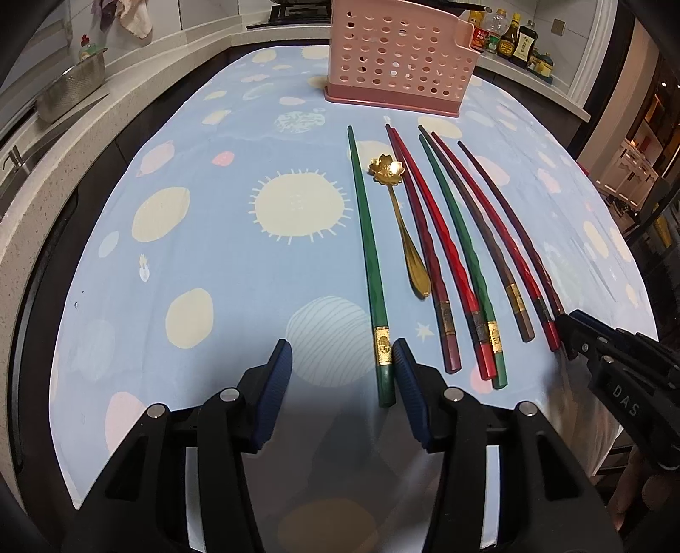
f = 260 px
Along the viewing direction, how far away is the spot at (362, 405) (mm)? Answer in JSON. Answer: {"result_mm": 113}
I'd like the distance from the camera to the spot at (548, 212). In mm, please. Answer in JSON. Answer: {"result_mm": 202}
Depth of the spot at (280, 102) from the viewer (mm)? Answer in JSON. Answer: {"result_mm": 254}
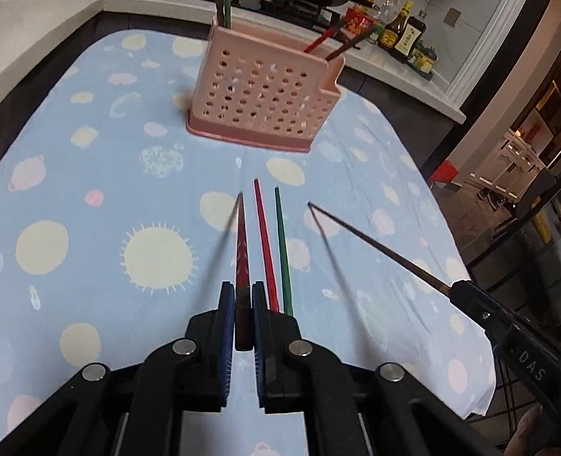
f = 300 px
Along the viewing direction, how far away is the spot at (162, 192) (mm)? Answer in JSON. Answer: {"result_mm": 283}
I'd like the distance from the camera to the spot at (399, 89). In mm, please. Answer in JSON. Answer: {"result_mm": 865}
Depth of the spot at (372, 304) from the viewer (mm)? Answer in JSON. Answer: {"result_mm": 314}
